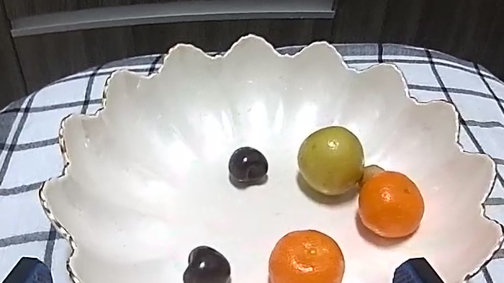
To centre the bowl seen at (145, 190) in the frame, would a right or left pan of the camera help?
=> Left
Looking from the camera, on which side of the green-yellow fruit seen at (329, 154) would you fail to find the dark cherry seen at (209, 271), left or right?
=> Right
A point one quarter of the way from the dark cherry seen at (209, 271) toward the green-yellow fruit seen at (329, 154) lies on which side of the dark cherry seen at (209, 271), left or right?
=> Right
